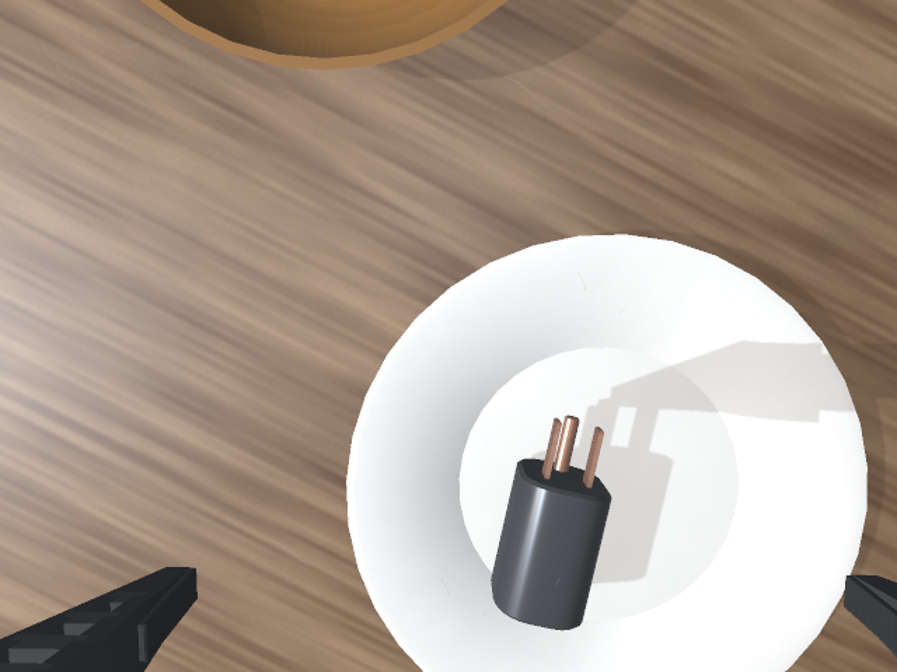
[request] How far away along the pointing direction is the plate @ x=680, y=462 from the gripper fingertips?
(A) 2 cm
(B) 11 cm
(C) 5 cm
[reply] B
[request] What's the fingertip-to-target distance if the target is the plug @ x=551, y=535?
(A) 8 cm
(B) 4 cm
(C) 2 cm
(D) 14 cm
[reply] A
[request] Looking at this frame, how far are the fingertips from point x=428, y=378?
(A) 16 cm
(B) 11 cm
(C) 7 cm
[reply] B
[request] To aim at point x=281, y=86, must I shift up or down in what my camera sees?
(A) up
(B) down
[reply] A
